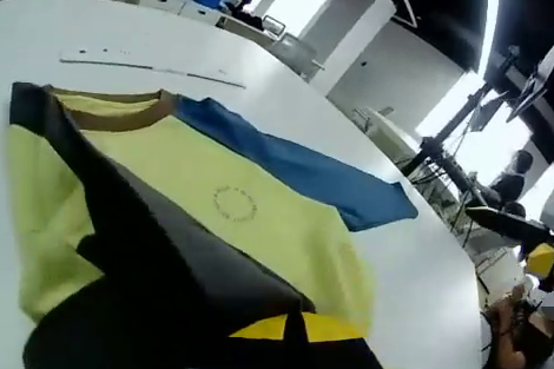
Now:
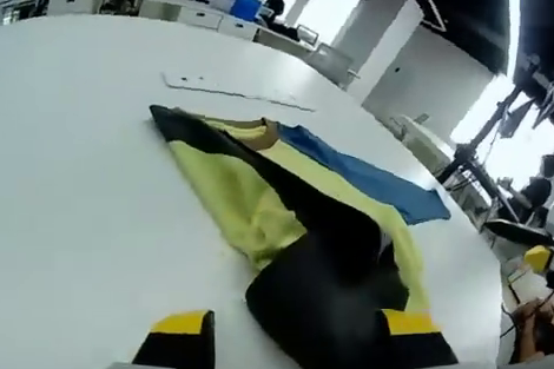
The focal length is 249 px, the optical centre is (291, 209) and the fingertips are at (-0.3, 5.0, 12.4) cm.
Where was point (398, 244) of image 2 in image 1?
[326, 262]
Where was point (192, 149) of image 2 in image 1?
[29, 133]
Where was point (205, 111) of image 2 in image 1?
[82, 86]
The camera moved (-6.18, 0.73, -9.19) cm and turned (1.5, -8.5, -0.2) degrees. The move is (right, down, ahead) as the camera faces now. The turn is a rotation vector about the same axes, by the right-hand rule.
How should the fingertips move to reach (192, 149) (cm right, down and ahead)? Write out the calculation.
Match in image 1: (29, 133)
Lens distortion: too large to triangulate
Depth ~ 19.3 cm
Right of the camera ~ -8.3 cm
Down from the camera ~ -5.0 cm
Offset = (right, down, depth) - fingertips = (-8.3, -5.0, 19.3) - (-0.3, 5.0, 12.4) = (-8.0, -10.0, 6.9) cm
If I closed now, would that point be between the fingertips? no
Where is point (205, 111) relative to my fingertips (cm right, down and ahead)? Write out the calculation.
Match in image 1: (82, 86)
Lens distortion: too large to triangulate
Depth ~ 27.2 cm
Right of the camera ~ -10.4 cm
Down from the camera ~ -11.8 cm
Offset = (right, down, depth) - fingertips = (-10.4, -11.8, 27.2) - (-0.3, 5.0, 12.4) = (-10.1, -16.8, 14.8) cm
If I closed now, would that point be between the fingertips? no
